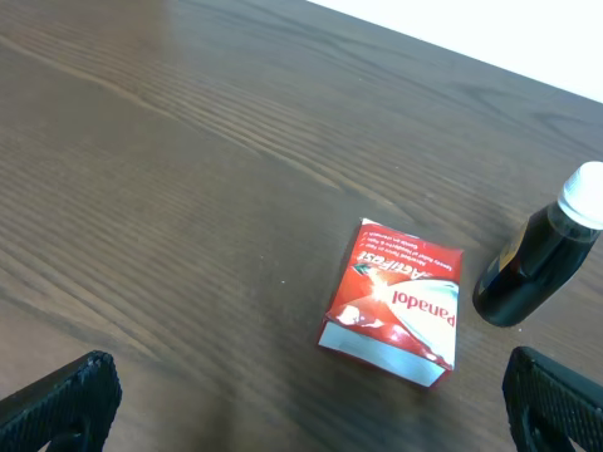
Of the two objects, the white cap at x=602, y=193 and the red packet, the one with the shorter real length is the white cap.
The photo shows the red packet, relative to the white cap at x=602, y=193, on the left.
